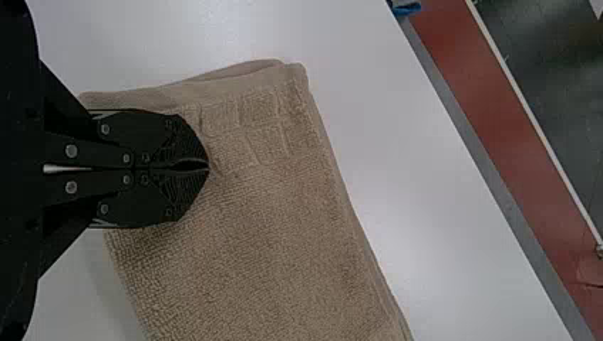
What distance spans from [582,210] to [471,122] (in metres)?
1.46

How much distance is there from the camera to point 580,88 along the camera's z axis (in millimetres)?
2994

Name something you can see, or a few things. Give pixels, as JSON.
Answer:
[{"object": "towel", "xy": [270, 235]}]

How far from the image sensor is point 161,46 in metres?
0.36

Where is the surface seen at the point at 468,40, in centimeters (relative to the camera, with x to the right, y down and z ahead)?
(111.8, -86.4, 204.5)

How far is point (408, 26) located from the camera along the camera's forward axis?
1722 millimetres

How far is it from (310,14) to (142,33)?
24.1 centimetres

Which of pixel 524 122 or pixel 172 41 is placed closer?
pixel 172 41

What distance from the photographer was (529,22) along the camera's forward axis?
8.760ft

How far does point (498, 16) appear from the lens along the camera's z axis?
2.37 m

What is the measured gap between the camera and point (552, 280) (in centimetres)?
197.0

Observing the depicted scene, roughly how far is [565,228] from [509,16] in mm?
1712

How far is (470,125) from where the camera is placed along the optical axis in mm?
1838

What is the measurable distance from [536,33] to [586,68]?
1037mm

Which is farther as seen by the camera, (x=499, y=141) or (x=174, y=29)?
(x=499, y=141)

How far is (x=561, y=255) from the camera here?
6.857 ft

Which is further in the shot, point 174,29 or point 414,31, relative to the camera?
point 414,31

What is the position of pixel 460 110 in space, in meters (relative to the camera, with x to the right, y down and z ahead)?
(0.937, -0.350, 1.812)
